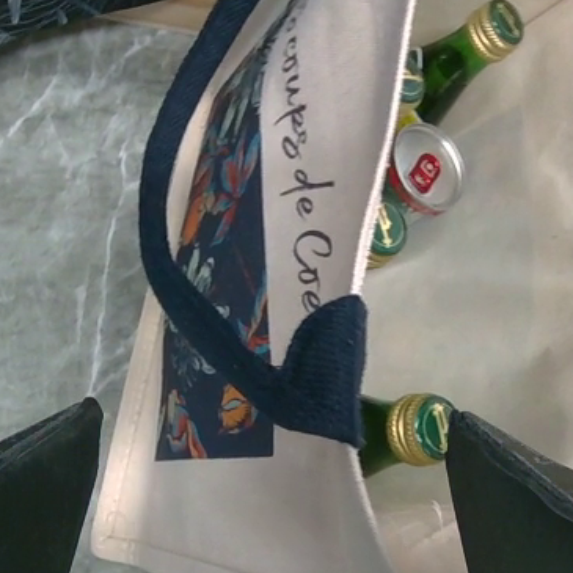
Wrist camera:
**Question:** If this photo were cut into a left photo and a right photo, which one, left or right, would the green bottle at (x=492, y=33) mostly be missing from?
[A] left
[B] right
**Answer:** A

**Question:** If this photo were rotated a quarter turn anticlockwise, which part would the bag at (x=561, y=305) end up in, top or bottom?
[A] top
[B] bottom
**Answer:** A

